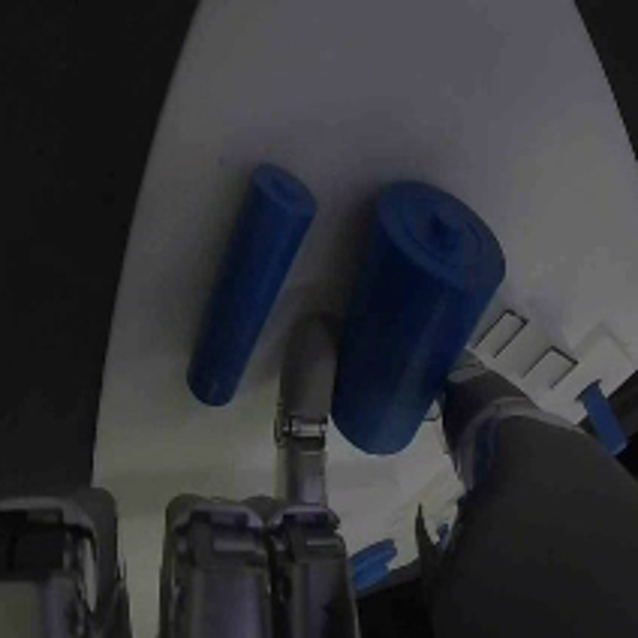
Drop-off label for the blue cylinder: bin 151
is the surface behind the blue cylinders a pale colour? Yes, it's a pale white or grey surface.
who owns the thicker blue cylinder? Can't tell who owns it from the photo.
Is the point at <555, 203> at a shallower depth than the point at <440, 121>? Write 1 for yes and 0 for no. 0
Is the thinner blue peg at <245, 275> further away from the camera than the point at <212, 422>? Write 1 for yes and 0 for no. 0
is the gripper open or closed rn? Partly open
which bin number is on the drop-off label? Bin 151
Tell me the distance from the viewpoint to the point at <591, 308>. 17.3 cm.
